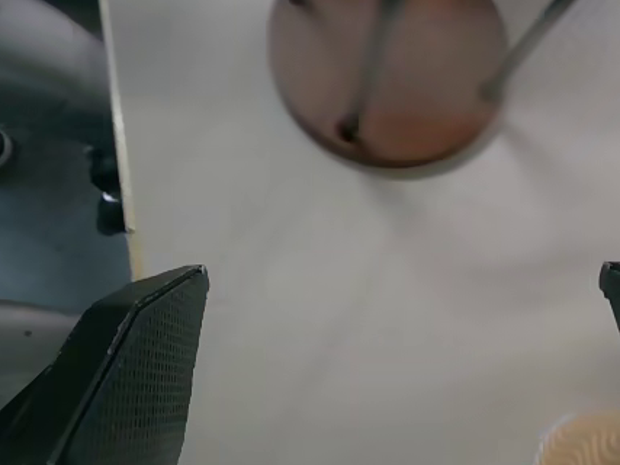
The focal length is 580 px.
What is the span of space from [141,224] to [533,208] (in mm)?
165

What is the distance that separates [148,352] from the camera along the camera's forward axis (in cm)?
7.8

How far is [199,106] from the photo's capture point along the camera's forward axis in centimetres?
24.0

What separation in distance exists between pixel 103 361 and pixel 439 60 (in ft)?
0.72

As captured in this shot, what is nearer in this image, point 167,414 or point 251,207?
point 167,414

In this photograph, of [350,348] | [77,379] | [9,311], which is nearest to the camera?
[77,379]

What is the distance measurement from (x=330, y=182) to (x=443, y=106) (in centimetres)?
6.0

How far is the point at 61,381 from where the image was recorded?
6.6cm

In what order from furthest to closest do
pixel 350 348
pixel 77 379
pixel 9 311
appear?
pixel 9 311
pixel 350 348
pixel 77 379

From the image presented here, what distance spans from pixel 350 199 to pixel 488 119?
0.235 ft

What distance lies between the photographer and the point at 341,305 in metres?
0.23

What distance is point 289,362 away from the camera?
0.737 feet

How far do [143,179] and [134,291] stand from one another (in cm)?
15.7

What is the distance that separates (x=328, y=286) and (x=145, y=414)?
0.520 feet

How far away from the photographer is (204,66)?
0.796 feet

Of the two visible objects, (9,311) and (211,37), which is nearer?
(211,37)

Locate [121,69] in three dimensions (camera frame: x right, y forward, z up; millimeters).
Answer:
(-77, 240, 67)

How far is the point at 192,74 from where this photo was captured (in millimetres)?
242

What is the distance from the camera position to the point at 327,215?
23.6cm

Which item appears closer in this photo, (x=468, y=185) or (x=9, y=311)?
(x=468, y=185)

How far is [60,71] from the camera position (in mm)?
456

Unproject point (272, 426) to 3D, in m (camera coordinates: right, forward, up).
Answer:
(-0.014, 0.220, -0.074)

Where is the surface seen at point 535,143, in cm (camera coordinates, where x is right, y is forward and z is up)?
(10.1, 25.0, 4.0)
